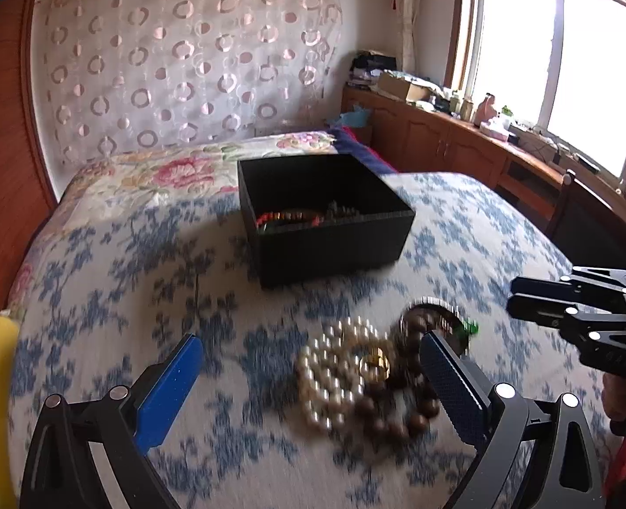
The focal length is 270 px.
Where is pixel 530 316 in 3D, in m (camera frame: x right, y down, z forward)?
(0.145, 0.041, 0.134)

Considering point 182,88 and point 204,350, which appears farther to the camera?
point 182,88

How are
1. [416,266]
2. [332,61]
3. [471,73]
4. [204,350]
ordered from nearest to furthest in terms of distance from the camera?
1. [204,350]
2. [416,266]
3. [471,73]
4. [332,61]

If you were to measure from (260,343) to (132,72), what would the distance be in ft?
6.729

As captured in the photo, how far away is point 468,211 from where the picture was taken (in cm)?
33.9

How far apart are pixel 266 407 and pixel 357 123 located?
1955 mm

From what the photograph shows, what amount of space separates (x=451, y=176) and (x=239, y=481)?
1.676 ft

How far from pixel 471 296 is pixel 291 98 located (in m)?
2.095

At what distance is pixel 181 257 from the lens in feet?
0.742

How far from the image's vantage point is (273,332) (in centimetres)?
18.1

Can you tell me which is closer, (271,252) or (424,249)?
(271,252)

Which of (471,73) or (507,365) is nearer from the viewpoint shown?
(507,365)

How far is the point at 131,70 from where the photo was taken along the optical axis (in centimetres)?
120.2

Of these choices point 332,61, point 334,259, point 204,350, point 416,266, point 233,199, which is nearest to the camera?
point 204,350

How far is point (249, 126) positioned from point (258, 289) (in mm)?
2039

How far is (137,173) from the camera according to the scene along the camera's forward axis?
97.9cm

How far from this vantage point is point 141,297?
0.617 feet

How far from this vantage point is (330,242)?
19.6 cm

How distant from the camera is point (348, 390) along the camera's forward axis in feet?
0.488

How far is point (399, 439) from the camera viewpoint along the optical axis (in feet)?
0.413

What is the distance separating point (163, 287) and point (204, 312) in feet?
0.153

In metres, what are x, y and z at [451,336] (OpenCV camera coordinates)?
(0.106, 0.062, 0.180)

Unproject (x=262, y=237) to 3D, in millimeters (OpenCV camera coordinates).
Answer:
(-32, -11, 172)
